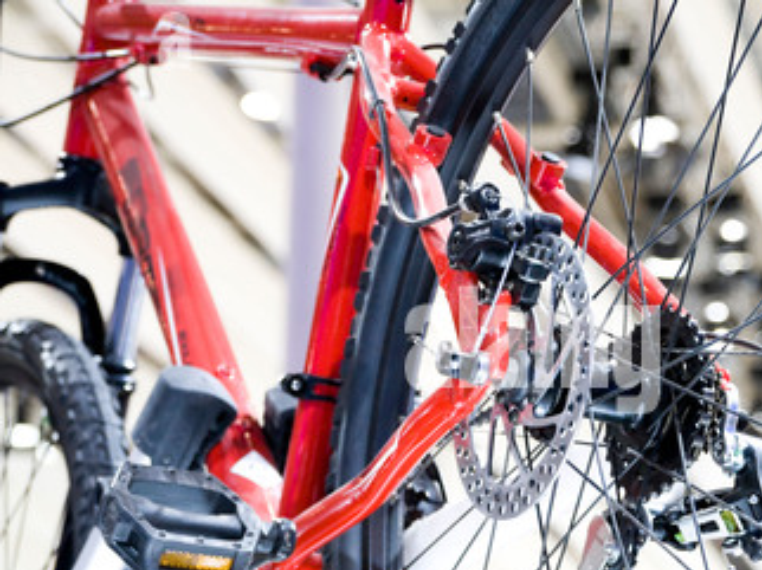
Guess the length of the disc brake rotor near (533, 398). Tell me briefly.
0.5 feet, roughly.
